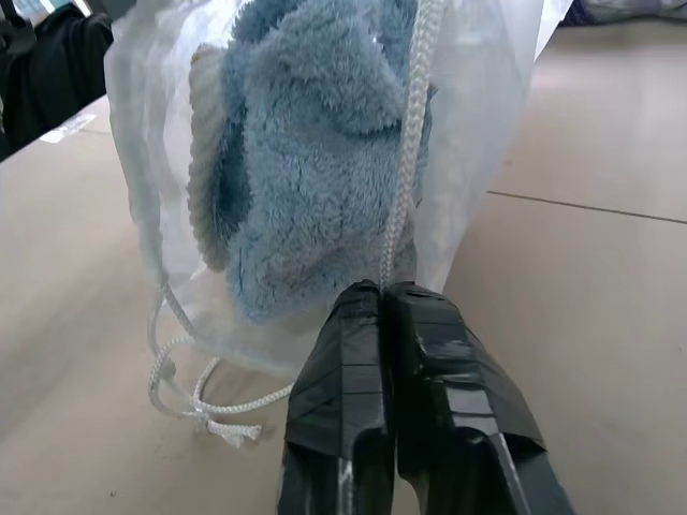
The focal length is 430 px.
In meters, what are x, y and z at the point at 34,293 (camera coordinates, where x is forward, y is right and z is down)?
(0.332, -0.237, 0.024)

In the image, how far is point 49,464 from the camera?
21.9 cm

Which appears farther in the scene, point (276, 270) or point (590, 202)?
point (590, 202)

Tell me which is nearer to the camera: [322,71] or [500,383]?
[500,383]

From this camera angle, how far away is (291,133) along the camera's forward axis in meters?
0.103

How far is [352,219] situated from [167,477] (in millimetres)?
163

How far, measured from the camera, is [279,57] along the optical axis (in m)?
0.099

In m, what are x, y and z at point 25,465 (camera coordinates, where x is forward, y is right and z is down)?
(0.221, -0.162, 0.105)

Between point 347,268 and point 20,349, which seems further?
point 20,349

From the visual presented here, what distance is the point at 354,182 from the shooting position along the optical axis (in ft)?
0.330

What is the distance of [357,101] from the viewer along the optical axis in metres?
0.097

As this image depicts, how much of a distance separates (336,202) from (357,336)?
0.041 m

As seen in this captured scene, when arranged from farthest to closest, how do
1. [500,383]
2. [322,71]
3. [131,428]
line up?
[131,428]
[322,71]
[500,383]

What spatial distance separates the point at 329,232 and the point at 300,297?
0.024 metres

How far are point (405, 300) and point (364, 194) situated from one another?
0.032 m

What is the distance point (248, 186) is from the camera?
0.114 meters

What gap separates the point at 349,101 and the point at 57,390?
0.855ft

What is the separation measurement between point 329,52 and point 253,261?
0.180 feet

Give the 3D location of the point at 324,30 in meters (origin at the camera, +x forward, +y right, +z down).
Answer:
(0.093, -0.003, -0.051)

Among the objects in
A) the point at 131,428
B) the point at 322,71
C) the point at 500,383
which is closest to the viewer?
the point at 500,383

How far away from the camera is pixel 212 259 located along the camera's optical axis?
0.413 ft

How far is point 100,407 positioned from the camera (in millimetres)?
237

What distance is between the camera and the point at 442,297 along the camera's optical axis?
0.084 meters
